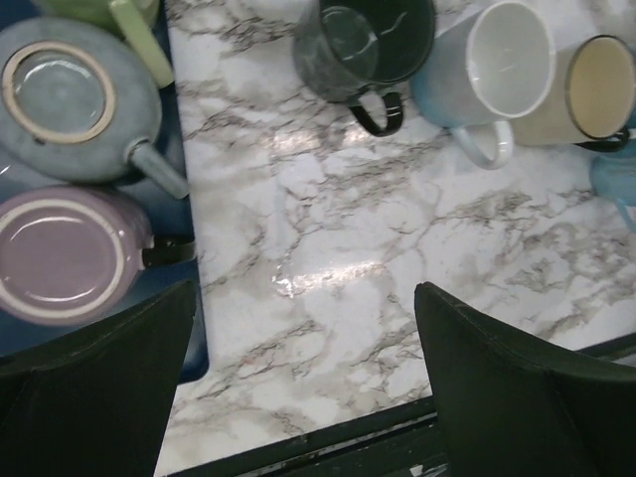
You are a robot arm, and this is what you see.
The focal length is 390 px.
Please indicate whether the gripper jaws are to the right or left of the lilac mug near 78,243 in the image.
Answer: Right.
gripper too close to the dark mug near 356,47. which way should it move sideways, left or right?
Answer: Left.
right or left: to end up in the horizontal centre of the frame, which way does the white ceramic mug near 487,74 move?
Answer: Left.
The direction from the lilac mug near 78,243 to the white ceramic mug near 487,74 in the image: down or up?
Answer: Up.
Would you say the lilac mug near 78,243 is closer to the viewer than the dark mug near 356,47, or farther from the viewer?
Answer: Closer.
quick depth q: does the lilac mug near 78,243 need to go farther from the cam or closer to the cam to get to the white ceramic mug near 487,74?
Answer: Farther.
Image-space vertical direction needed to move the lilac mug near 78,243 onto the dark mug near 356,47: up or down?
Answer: Up.
